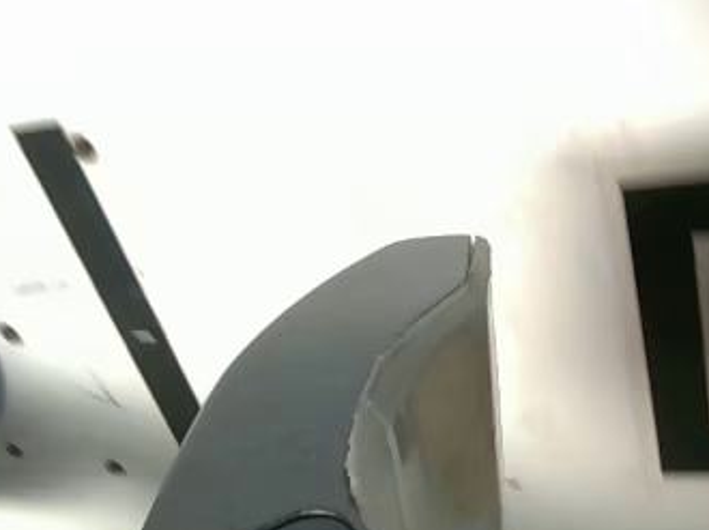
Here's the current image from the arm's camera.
does the camera sit more than 40 cm from the surface at <114, 153>
nope
Depth-wise, the surface at <579, 46> or the surface at <628, 337>: which comes first? Use a full sentence.
For the surface at <579, 46> versus the surface at <628, 337>, closer to the camera is the surface at <579, 46>.
Guess how far the surface at <316, 509> is from the lens. No need to be exact. Use a full sentence.
The surface at <316, 509> has a depth from the camera of 7 cm.
what is distance of the surface at <548, 475> to the camera
No need to be exact. Use a full sentence.
From where the picture was taken, the surface at <548, 475> is about 28 cm away.
What distance is there between the surface at <211, 372> and the surface at <316, 509>? No need to be exact. Use a full sentence.
The surface at <211, 372> and the surface at <316, 509> are 25 cm apart.
Who's farther from the camera here, the surface at <267, 114> or the surface at <211, 372>? Use a full sentence.
Checking the surface at <267, 114> against the surface at <211, 372>, the farther from the camera turns out to be the surface at <211, 372>.
How far is the surface at <548, 475> to the surface at <114, 153>? No need to be exact. Reply in plain English.
Straight-line distance, the surface at <548, 475> to the surface at <114, 153>: 18 cm.
So how far is the surface at <579, 46> from the surface at <267, 114>? No need to be exact. Use a full sentence.
The vector from the surface at <579, 46> to the surface at <267, 114> has a length of 9 cm.
